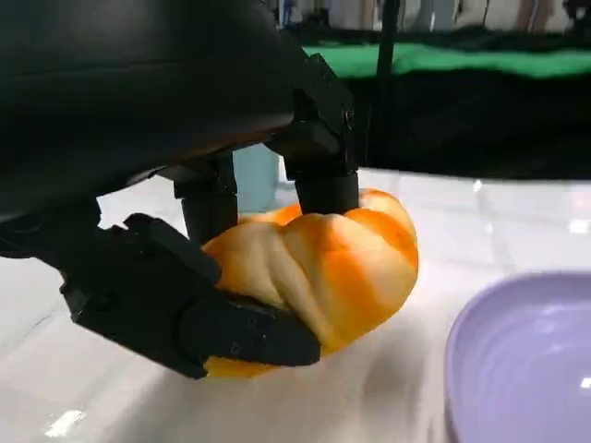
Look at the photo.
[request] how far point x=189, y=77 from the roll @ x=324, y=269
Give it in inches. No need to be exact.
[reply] My estimate is 3 inches.
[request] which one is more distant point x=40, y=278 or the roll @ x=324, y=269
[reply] I'd go with point x=40, y=278.
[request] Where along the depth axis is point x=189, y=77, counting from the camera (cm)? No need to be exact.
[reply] 7 centimetres or so.
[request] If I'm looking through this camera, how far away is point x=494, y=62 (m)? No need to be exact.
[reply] About 0.62 metres from the camera.
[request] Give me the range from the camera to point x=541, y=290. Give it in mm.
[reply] It's roughly 195 millimetres from the lens.
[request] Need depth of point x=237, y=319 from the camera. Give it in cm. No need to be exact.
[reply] About 10 centimetres from the camera.
